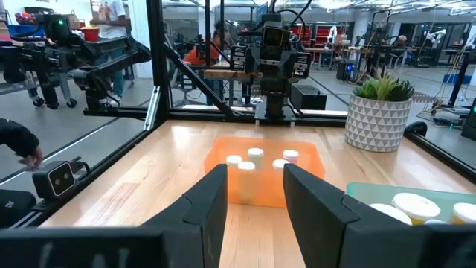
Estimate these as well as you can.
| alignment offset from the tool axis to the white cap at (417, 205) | 0.203 meters to the right / 0.123 meters down. |
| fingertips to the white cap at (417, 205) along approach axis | 0.140 meters. |
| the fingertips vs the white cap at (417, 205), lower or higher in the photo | Higher. |
